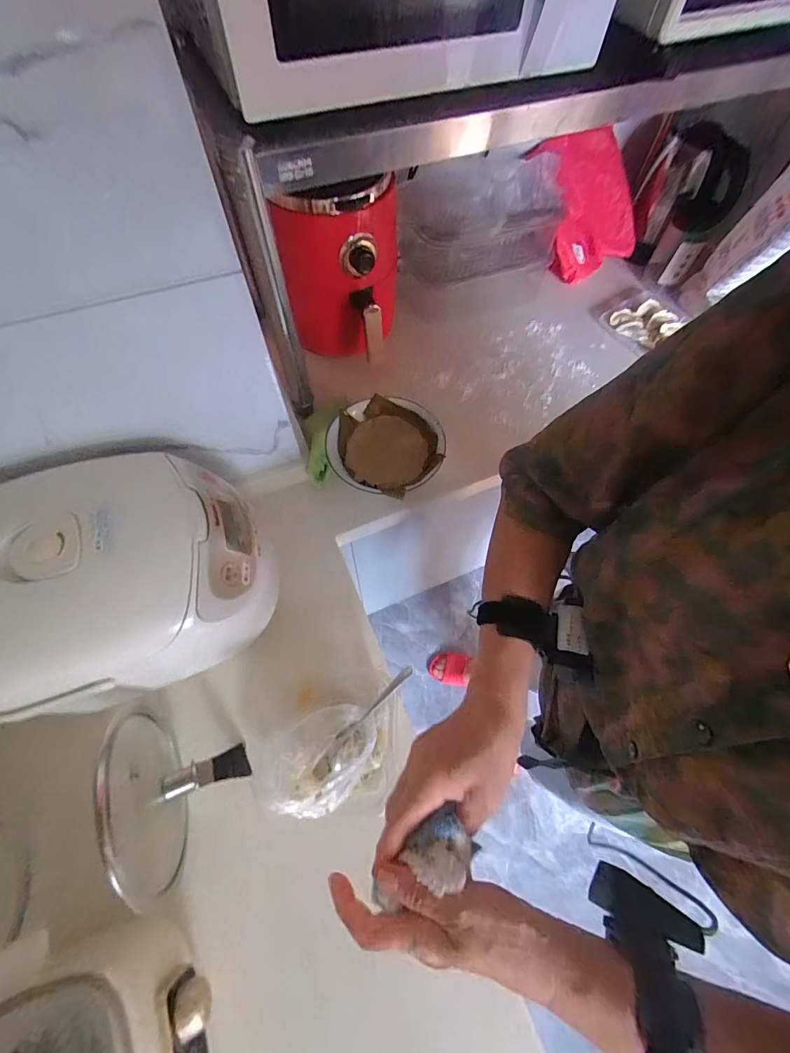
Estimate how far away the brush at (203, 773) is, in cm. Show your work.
Opposite edges: (156, 800), (251, 770)
Physical size across the line of sight ≈ 11.5 cm
Apparent size = √((251 − 156)² + (800 − 770)²) = 100 px
Focal length ≈ 410 px
Depth = focal length × physical size / apparent size = 410 × 11.5 / 100 = 47.1 cm
